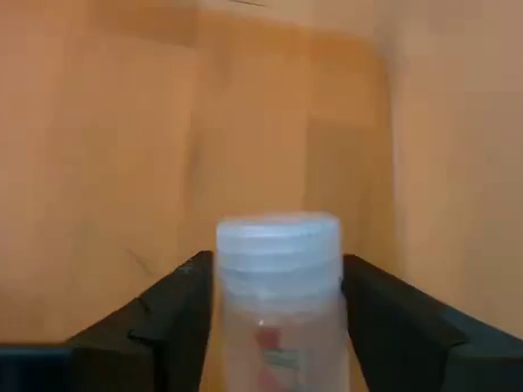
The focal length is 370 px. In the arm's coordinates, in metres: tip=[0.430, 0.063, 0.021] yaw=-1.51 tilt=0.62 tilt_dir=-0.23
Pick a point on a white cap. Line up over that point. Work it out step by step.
White cap: pixel (278, 300)
Spot straight below the gripper: (282, 273)
Gap right in the picture ~ -0.005 m
Gap up in the picture ~ -0.008 m
Picture right, in the arm's axes = (cos(yaw), sin(yaw)) = (cos(-1.51), sin(-1.51)) = (0.061, -0.998)
Picture up, in the arm's axes = (-sin(yaw), cos(yaw)) = (0.998, 0.061)
Move = gap right * picture right + gap up * picture up = -0.005 * (0.061, -0.998) + (-0.008) * (0.998, 0.061) = (-0.008, 0.005) m
New position = tip + move = (0.430, 0.063) + (-0.008, 0.005) = (0.422, 0.068) m
Distance to move = sqrt((-0.008)**2 + 0.005**2) = 0.009 m
Lined up already (within 0.02 m)? 0.009 < 0.02, so yes
